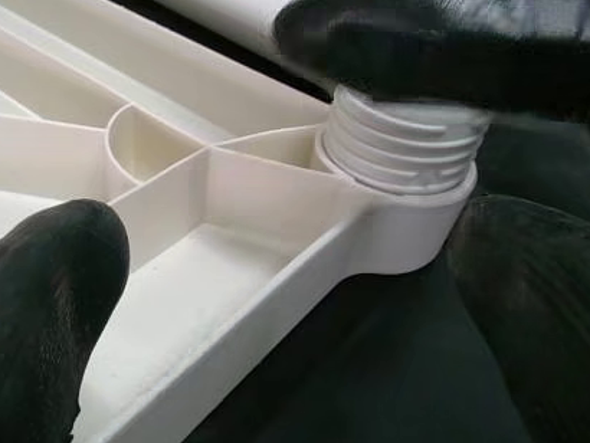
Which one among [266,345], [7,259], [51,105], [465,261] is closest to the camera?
[7,259]

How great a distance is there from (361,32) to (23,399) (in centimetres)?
7.9

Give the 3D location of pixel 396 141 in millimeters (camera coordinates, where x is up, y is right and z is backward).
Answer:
(20, 25, -150)

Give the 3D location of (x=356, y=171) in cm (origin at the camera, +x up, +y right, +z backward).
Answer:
(1.4, 1.6, -16.1)

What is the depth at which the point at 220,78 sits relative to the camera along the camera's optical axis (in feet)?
0.69

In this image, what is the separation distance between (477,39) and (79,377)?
8.4 centimetres

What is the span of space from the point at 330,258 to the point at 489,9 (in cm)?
7.5

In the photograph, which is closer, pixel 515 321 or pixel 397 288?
pixel 515 321

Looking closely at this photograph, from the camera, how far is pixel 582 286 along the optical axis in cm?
7.2

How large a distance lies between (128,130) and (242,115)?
4.5 centimetres

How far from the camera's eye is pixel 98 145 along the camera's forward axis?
0.564ft

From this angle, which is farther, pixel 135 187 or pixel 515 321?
pixel 135 187

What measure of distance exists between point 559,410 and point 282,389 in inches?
3.46

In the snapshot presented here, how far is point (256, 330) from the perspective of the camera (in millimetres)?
134

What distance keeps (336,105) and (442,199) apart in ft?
0.13

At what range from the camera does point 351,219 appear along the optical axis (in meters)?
0.16

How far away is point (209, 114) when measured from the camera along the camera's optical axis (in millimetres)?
222

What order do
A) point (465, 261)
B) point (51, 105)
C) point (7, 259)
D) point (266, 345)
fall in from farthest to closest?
point (51, 105) → point (266, 345) → point (465, 261) → point (7, 259)

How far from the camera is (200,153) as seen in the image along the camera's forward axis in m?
0.16

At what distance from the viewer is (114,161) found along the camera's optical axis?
171mm

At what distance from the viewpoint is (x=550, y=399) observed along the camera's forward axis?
0.07m

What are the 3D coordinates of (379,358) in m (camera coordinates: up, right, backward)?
(-0.037, 0.022, -0.163)
